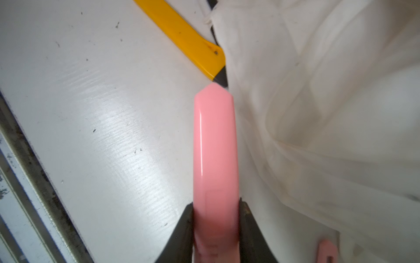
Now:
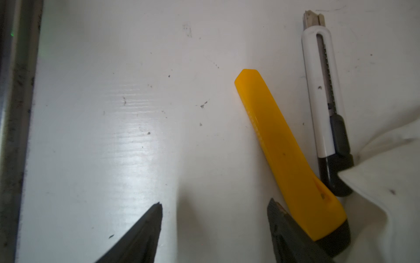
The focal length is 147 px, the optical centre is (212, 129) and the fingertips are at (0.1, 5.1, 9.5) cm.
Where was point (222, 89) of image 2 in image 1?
[126, 9]
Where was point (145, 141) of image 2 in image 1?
[87, 65]
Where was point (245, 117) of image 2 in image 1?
[149, 19]
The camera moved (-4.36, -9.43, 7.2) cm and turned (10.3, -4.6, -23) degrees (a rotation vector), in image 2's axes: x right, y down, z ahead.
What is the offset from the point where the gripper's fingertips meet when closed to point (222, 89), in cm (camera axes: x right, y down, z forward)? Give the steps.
Match in image 1: (126, 9)
Lens distortion: small
Corrected for the turn = (126, 9) rotated by (-10.3, 4.6, 23) degrees = (191, 33)
Parallax in y = 33 - 89 = -56 px
Pixels from centre = 33 - 129 = -96 px
Depth = (focal length * move down - pixels from centre * move ahead) / parallax = (147 * (-9.43) - (-96) * 7.2) / (-56) = (-1386.21 - (-691.2)) / (-56) = -695.01 / (-56) = 12.4 cm
Right of the camera ≈ 0.8 cm
Down from the camera ≈ -3.1 cm
From the fingertips = (right, down, depth) - fingertips = (0.8, -3.1, 12.4) - (0.1, 5.1, 9.5) = (0.7, -8.2, 2.9) cm
If I closed now, would that point be between the fingertips? no
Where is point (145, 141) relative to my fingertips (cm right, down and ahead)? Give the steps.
Match in image 1: (87, 65)
Lens distortion: small, but non-square pixels can throw off triangulation
Depth ≈ 12.2 cm
Right of the camera = (x - centre x) * depth / focal length = (145 - 212) * 12.2 / 147 = -5.6 cm
Down from the camera = (y - centre y) * depth / focal length = (141 - 129) * 12.2 / 147 = 1.0 cm
From the fingertips = (right, down, depth) - fingertips = (-5.6, 1.0, 12.2) - (0.1, 5.1, 9.5) = (-5.7, -4.1, 2.7) cm
If I closed now, would that point be between the fingertips? no
